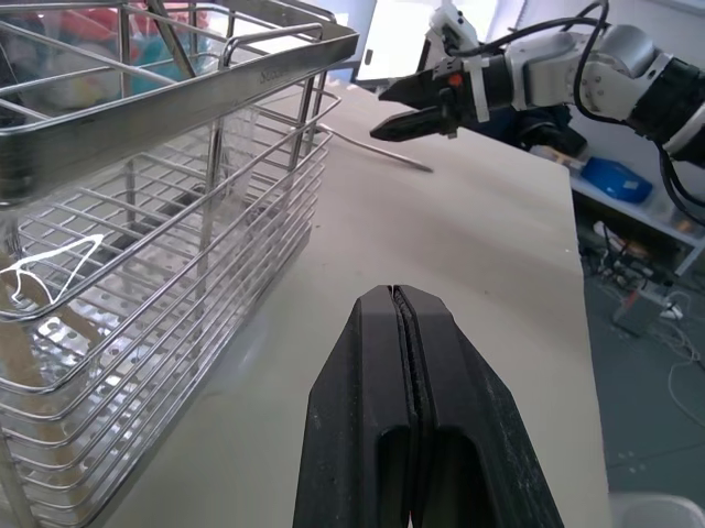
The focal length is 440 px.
Between the surface at (597, 84) and the surface at (462, 334), the greater distance from the camera belongs to the surface at (597, 84).
The surface at (597, 84) lies at a distance from the surface at (166, 417) of about 397 millimetres.
Looking through the camera, the surface at (240, 433) is about 199 millimetres away.
The real-world distance between the surface at (240, 433) and the surface at (695, 111) is approximately 403 millimetres.
Measured from the camera, the farther of the surface at (166, 417) and the surface at (398, 231) is the surface at (398, 231).
Of the two, the surface at (695, 111) and the surface at (259, 264), the farther is the surface at (695, 111).
Taking depth into account, the surface at (259, 264) and the surface at (462, 334) are 183 millimetres apart.
